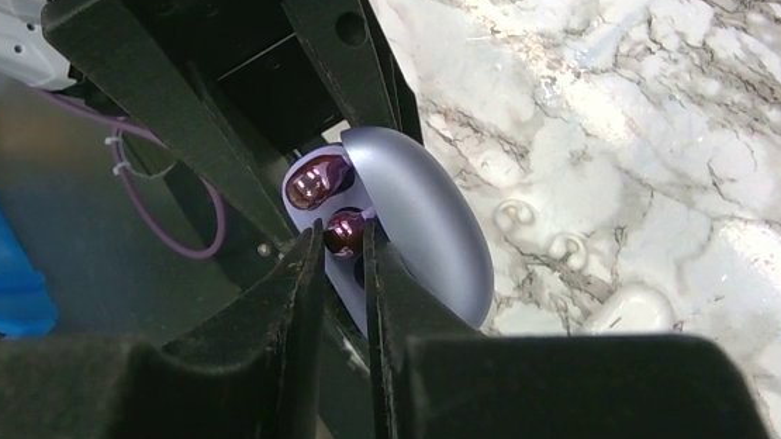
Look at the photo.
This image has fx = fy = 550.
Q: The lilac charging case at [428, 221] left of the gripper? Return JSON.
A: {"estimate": false}
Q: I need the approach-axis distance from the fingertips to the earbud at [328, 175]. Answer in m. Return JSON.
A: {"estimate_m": 0.012}
